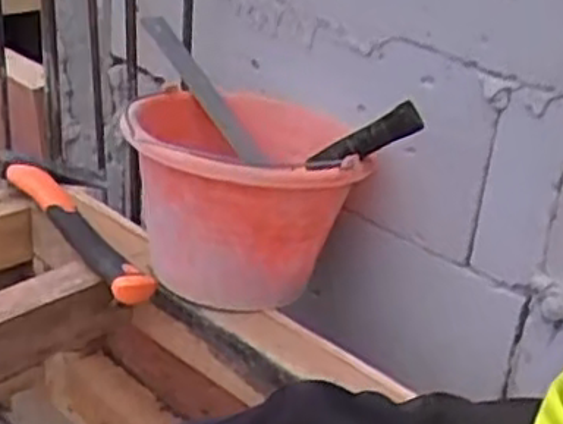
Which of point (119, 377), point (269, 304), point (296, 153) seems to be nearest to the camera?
point (269, 304)

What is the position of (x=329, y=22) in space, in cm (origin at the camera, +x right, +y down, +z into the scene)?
(5.2, -20.5, 96.7)

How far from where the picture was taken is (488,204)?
875 mm

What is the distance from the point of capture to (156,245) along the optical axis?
0.90m

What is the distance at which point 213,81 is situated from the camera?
1028mm

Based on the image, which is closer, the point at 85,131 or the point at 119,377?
the point at 119,377

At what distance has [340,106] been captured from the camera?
0.97 meters

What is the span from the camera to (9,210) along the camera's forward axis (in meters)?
1.05

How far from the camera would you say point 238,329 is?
851 mm

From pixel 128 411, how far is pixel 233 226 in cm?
38.2

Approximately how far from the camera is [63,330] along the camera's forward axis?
2.925 feet

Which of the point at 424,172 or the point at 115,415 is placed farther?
the point at 115,415

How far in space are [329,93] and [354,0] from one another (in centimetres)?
10.1

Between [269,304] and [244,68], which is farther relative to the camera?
[244,68]

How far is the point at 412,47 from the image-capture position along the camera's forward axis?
2.939 ft

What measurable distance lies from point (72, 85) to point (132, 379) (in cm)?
50.1

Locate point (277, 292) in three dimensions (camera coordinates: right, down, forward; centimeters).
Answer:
(-0.4, 8.0, 88.3)

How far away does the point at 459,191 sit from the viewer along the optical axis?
0.90 m

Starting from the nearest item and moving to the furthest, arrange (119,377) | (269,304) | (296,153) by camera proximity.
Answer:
1. (269,304)
2. (296,153)
3. (119,377)

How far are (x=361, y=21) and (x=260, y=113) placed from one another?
15.0 cm

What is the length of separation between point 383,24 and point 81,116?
618 millimetres

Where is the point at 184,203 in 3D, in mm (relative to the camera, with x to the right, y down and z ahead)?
(-88, -8, 807)

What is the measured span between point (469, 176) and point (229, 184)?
0.860ft
